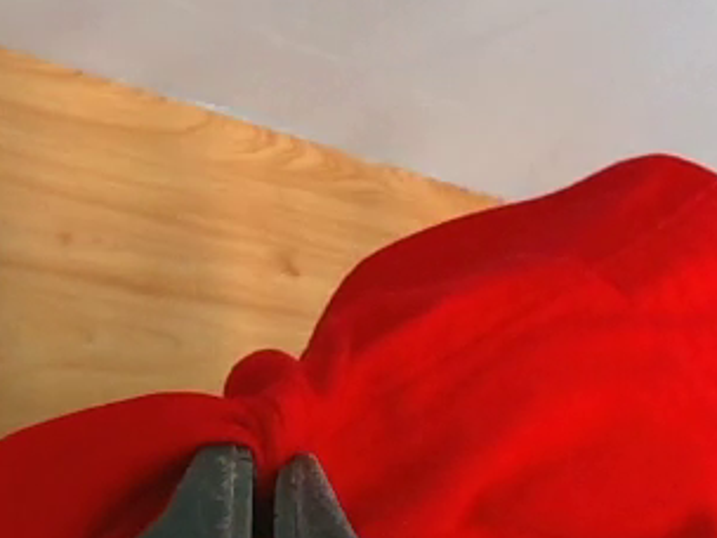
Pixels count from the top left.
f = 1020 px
Q1. I need to know if the spot at pixel 274,24 is closer than 1000 millimeters to the camera.
A1. yes

Q2. For the log: distance between the spot at pixel 614,447 and the spot at pixel 274,24?
A2. About 397 millimeters apart.

Q3. From the spot at pixel 175,263, how far is the spot at pixel 668,329?
A3. They're about 408 millimeters apart.

